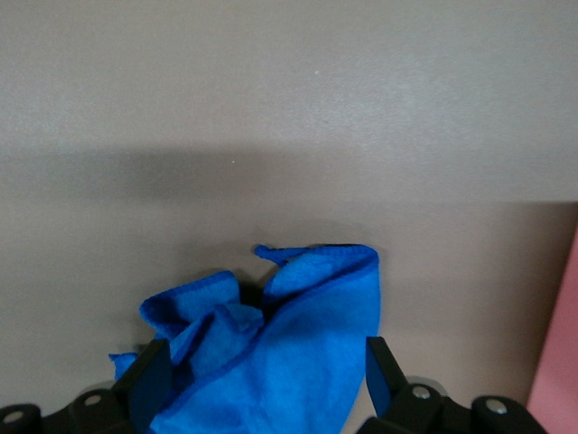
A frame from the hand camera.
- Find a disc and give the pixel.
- I can't see the disc here.
- Camera-to-wad at (271, 353) range? Reply in plain English.
- I'd say 0.198 m.
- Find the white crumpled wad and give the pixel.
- The camera can't see the white crumpled wad from here.
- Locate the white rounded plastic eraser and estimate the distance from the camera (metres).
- I can't tell, because I don't see any white rounded plastic eraser.
